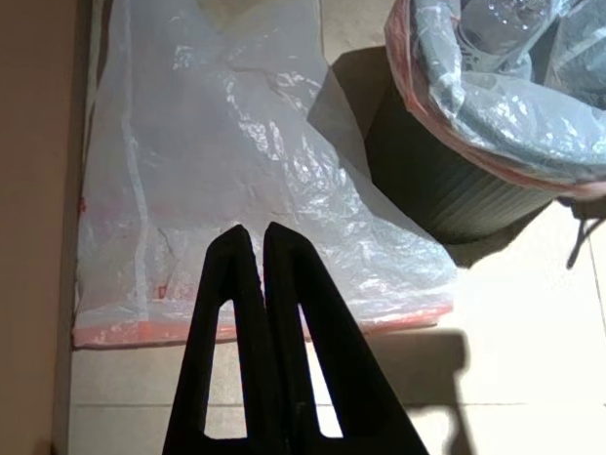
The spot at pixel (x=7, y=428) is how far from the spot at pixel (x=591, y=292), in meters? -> 0.657
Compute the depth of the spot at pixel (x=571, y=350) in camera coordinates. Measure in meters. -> 0.776
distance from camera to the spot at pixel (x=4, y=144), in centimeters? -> 44.4
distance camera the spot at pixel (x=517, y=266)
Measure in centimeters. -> 80.0
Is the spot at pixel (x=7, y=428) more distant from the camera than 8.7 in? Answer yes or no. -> Yes
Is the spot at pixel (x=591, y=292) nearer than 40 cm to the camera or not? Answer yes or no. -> No
